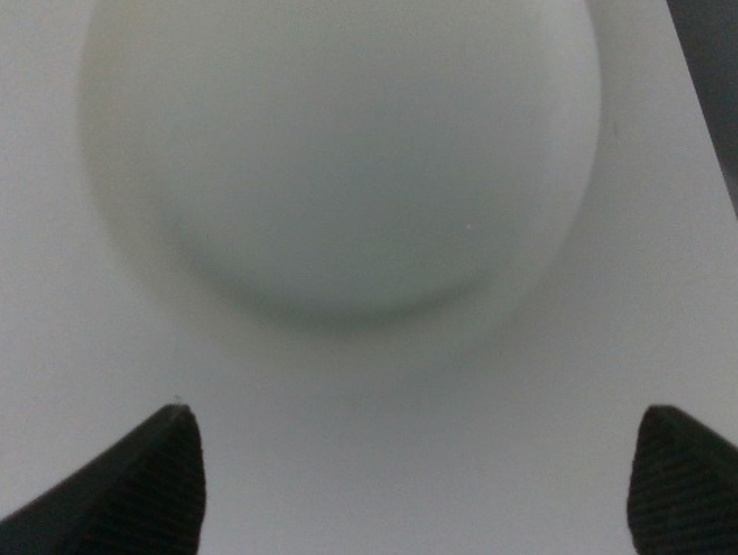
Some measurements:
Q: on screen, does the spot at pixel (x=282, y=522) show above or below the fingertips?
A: below
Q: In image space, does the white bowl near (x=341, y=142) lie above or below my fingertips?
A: above
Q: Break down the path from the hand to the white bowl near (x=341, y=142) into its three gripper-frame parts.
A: 0.021 m left, 0.026 m up and 0.160 m forward
